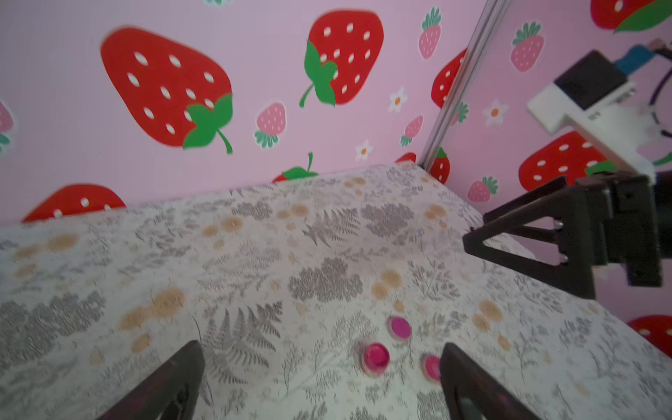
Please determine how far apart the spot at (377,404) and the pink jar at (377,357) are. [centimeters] 4.7 centimetres.
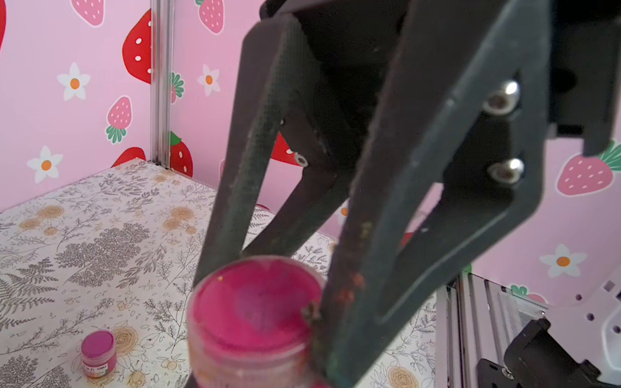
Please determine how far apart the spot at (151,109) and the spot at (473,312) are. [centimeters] 74.2 centimetres.
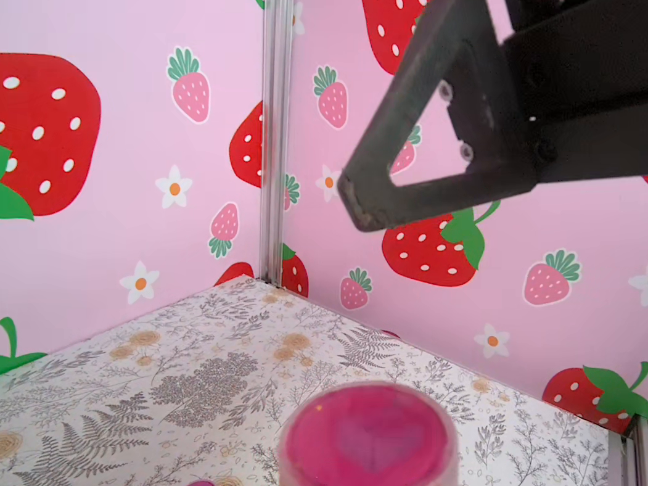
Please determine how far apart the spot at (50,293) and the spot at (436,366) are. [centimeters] 53.1 centimetres.
